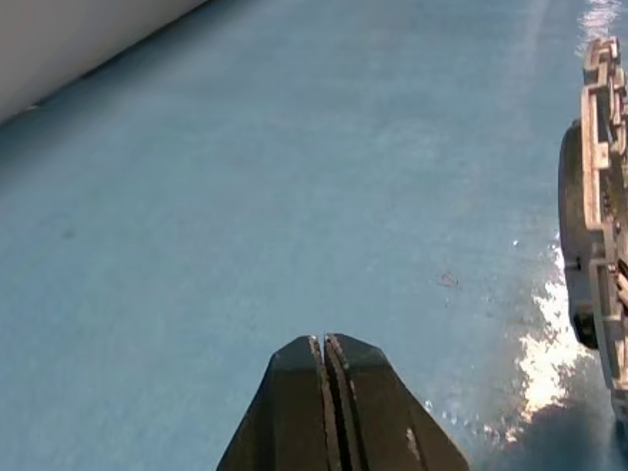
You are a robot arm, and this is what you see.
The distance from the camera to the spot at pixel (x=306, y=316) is 25 cm.
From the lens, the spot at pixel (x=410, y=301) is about 25 cm away.
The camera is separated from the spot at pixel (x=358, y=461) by 7 cm.
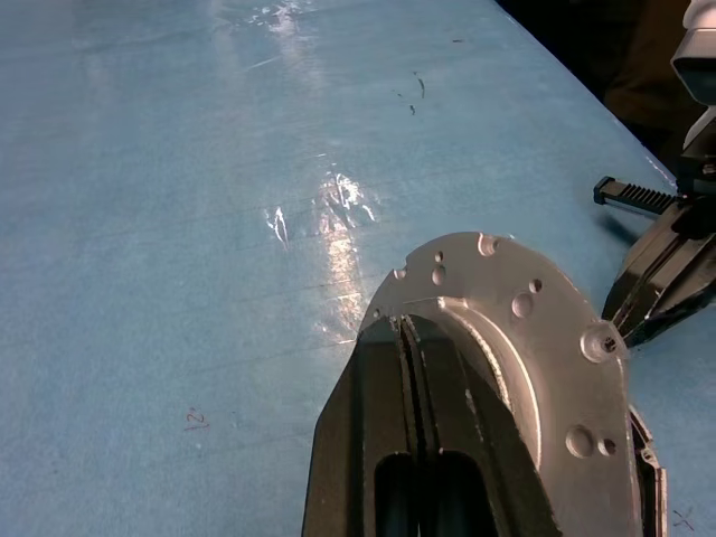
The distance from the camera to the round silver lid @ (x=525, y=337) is 10 cm.
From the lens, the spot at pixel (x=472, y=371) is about 8 cm away.
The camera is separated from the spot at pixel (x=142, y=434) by 19 cm.
